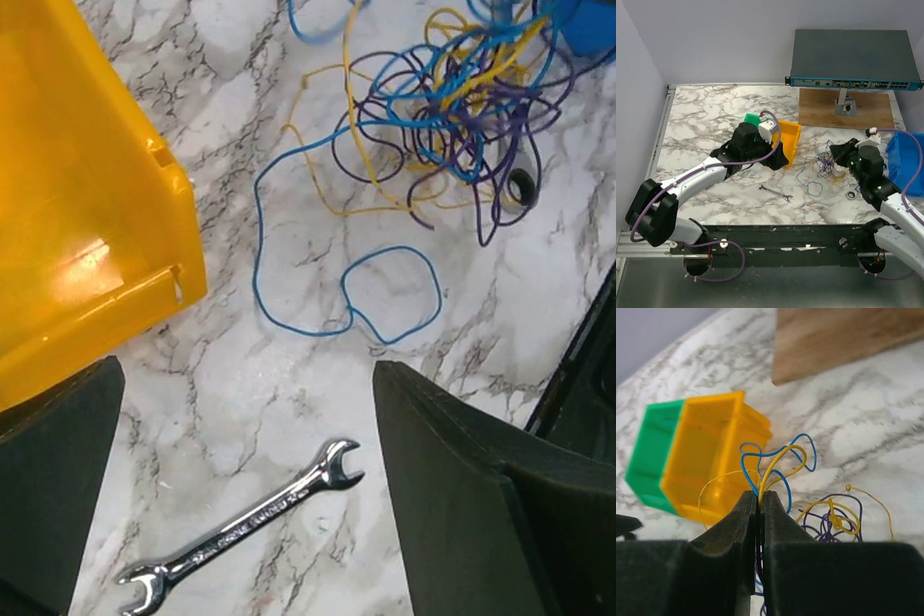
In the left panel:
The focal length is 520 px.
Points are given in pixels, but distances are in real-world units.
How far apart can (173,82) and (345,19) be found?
138 millimetres

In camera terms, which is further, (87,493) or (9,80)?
(9,80)

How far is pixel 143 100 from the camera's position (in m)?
0.288

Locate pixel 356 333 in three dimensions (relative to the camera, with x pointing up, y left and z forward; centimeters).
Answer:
(-1.6, -2.9, 32.5)

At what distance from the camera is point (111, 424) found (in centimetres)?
13.4

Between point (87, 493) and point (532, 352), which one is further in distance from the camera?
point (532, 352)

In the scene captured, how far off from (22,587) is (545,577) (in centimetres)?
8.1

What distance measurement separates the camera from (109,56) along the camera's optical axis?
11.12 inches

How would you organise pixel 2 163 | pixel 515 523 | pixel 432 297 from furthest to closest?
pixel 432 297 > pixel 2 163 > pixel 515 523

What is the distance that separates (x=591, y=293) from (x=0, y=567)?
44.2 centimetres

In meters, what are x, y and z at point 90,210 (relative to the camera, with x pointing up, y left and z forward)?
(0.051, 0.113, 0.263)

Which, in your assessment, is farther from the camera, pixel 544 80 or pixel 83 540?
pixel 544 80

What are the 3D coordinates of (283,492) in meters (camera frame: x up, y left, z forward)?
(-0.101, 0.014, 0.287)

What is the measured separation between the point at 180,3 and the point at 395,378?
282mm

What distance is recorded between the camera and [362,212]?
1.118 feet

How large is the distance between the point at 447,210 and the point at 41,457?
1.081ft

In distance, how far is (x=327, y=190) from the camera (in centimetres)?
33.1

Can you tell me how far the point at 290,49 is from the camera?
0.336 metres

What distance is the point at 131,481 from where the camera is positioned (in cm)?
25.5

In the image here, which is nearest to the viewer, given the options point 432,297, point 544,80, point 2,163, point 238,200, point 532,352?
point 2,163

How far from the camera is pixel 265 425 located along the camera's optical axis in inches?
11.42

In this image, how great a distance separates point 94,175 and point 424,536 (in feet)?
0.778

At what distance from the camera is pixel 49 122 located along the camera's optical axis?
0.261 metres
